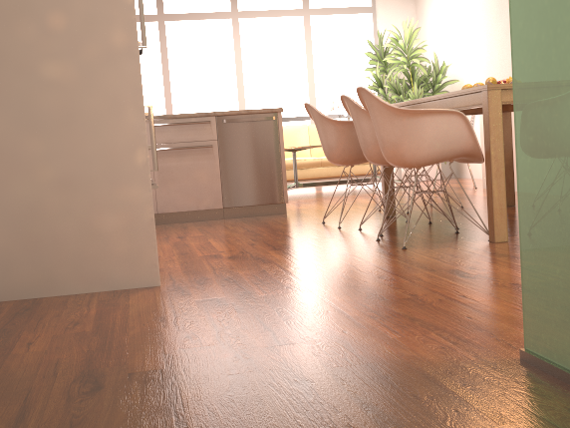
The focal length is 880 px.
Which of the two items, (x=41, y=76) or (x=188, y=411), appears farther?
(x=41, y=76)

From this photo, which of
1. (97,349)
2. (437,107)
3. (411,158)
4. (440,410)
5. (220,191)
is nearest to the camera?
(440,410)

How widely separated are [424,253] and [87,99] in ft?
5.72

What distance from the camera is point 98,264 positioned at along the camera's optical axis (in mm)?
3842

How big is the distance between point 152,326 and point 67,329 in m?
0.31

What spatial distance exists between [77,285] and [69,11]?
116 centimetres

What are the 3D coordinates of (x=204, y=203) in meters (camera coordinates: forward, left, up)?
(7.40, 0.67, 0.09)

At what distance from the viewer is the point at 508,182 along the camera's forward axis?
6614 millimetres

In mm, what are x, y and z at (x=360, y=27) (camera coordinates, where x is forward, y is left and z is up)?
(12745, -1091, 2682)

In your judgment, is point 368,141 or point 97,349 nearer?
point 97,349

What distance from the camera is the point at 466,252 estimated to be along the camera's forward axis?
422cm

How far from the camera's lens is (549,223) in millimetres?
1976

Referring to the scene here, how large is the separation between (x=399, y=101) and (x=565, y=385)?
10.8 metres

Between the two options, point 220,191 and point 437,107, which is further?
point 220,191

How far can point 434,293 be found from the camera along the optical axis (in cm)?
318

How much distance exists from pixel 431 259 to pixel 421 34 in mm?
9178

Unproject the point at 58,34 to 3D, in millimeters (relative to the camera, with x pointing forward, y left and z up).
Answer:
(3756, 946, 749)

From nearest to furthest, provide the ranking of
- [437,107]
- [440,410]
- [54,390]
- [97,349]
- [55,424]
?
[440,410] → [55,424] → [54,390] → [97,349] → [437,107]

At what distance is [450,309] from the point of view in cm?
287

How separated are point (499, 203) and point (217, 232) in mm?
2356

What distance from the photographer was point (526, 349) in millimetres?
2153

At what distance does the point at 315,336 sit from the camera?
2621 millimetres

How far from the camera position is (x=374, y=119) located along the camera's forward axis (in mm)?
4719
